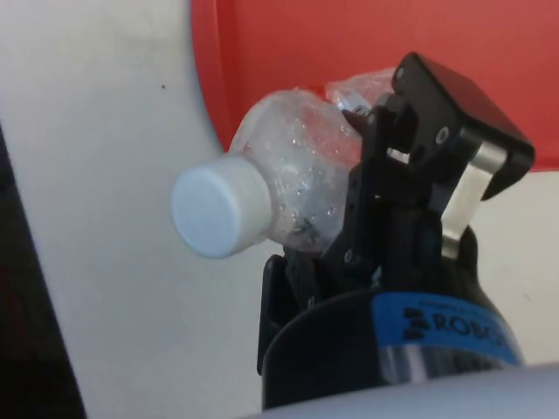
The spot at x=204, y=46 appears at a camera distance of 452 mm.
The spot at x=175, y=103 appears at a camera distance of 502 mm.
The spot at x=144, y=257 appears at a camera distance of 577 mm.
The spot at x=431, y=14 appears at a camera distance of 459 mm.
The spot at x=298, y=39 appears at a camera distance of 471 mm.
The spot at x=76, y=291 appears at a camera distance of 599 mm.
